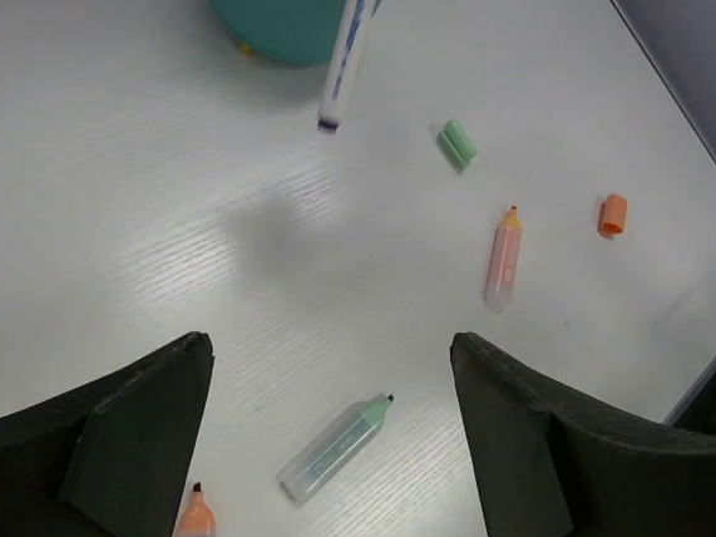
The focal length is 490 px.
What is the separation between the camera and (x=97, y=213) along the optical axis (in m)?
0.335

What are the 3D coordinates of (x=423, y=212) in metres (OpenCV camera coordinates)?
(0.058, -0.050, 0.443)

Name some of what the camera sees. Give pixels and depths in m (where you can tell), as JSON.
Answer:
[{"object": "orange highlighter", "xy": [503, 256], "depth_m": 0.452}, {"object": "teal organiser", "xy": [273, 28], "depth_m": 0.373}, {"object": "green highlighter", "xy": [336, 448], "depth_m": 0.350}, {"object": "purple-capped pen", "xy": [344, 58]}]

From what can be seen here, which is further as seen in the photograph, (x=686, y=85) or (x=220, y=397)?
(x=686, y=85)

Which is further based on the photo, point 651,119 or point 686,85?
point 686,85

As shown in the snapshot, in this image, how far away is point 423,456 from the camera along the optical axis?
377 millimetres

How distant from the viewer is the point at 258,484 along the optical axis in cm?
32.6

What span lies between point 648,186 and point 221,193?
0.490 m

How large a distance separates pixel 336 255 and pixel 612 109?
1.361 feet

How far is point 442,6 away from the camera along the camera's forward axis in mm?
528

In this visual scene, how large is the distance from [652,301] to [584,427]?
20.97 inches

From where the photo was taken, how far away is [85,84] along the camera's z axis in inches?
14.10

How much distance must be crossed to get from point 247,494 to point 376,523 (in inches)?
3.86

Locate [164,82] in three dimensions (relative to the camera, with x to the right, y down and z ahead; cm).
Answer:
(-15.0, -14.5, 38.3)

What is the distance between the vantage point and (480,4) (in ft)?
1.815

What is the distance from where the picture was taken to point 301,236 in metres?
0.390

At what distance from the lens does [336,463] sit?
0.347 metres

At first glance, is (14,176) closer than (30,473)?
No
